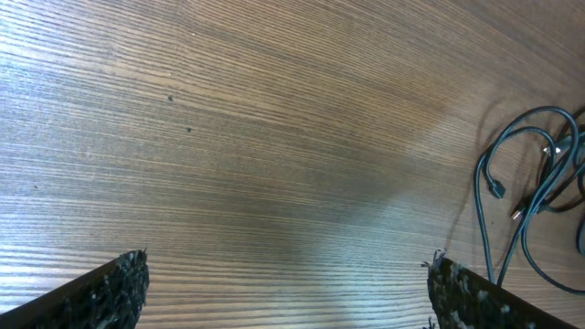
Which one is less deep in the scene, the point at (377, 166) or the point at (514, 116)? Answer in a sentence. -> When the point at (377, 166) and the point at (514, 116) are compared by distance to the camera, the closer is the point at (377, 166).
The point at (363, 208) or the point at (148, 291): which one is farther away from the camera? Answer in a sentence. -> Comparing how far the point at (363, 208) and the point at (148, 291) are from the camera, the farther is the point at (363, 208).
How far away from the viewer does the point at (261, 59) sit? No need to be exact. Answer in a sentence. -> The point at (261, 59) lies at roughly 23 cm from the camera.
